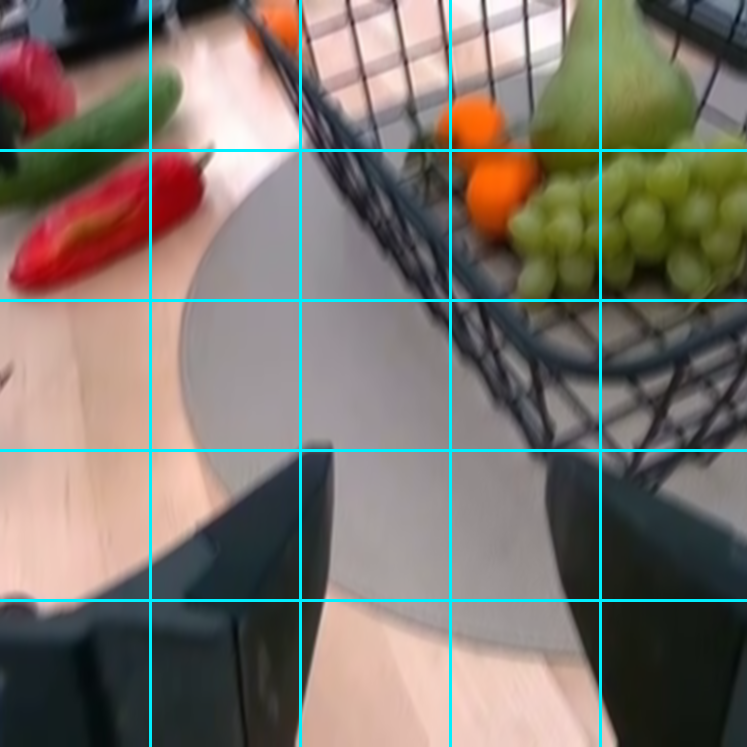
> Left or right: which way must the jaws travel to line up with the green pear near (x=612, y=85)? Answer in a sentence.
I'm going with right.
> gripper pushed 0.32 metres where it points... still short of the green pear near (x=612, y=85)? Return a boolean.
false
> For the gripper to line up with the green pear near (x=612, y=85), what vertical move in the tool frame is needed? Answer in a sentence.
The green pear near (x=612, y=85) is 0.07 metres up.
